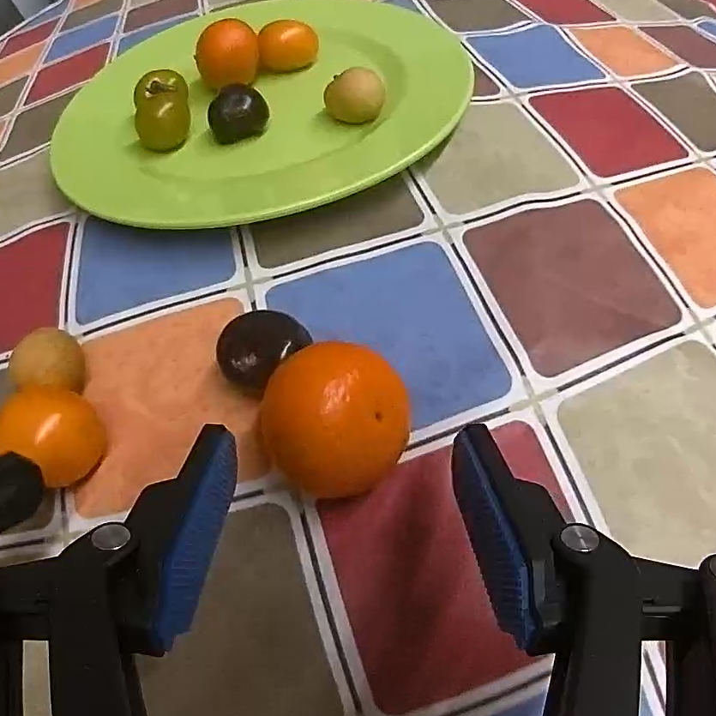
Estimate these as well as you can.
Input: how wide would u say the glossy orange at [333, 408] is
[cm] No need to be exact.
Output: I'd put it at 4 centimeters.
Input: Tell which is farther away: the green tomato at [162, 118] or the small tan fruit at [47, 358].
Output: That would be the green tomato.
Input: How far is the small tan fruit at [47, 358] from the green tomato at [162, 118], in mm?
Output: The distance is about 129 millimeters.
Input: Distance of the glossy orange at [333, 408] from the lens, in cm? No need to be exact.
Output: Roughly 12 centimeters.
